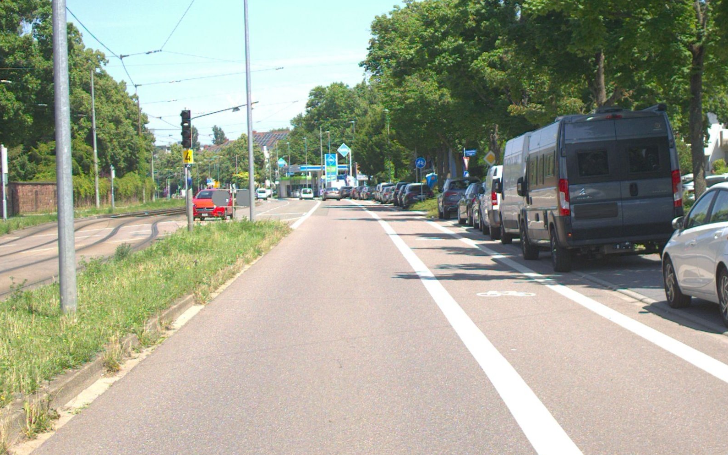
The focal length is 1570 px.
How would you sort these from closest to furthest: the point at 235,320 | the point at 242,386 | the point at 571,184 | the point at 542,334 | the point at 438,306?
the point at 242,386 < the point at 542,334 < the point at 235,320 < the point at 438,306 < the point at 571,184

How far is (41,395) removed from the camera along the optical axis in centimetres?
999

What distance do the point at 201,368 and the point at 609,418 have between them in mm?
4110

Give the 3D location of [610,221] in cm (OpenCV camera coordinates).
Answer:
(398, -10, 2542)

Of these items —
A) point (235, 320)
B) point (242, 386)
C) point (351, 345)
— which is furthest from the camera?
point (235, 320)

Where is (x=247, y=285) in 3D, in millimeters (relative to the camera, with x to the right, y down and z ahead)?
(-1743, 863, 23499)

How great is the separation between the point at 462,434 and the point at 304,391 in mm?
2247

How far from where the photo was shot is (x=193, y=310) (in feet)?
59.9

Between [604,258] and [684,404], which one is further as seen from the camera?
[604,258]

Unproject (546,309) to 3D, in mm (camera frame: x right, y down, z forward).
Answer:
(2230, 989, 19191)

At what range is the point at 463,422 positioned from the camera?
10.2m

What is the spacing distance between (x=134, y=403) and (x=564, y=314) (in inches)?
330

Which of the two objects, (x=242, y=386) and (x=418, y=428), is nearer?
(x=418, y=428)

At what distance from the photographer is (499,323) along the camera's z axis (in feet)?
56.7

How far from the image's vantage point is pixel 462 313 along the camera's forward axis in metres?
18.5

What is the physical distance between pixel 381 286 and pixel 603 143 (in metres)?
4.80

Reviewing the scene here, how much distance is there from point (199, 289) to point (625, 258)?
8905mm

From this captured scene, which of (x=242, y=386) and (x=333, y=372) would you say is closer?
(x=242, y=386)

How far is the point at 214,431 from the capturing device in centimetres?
990

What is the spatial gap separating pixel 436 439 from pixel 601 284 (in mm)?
14602

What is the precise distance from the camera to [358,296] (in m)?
21.2

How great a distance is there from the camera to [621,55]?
3852 centimetres

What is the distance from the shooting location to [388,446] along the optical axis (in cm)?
930
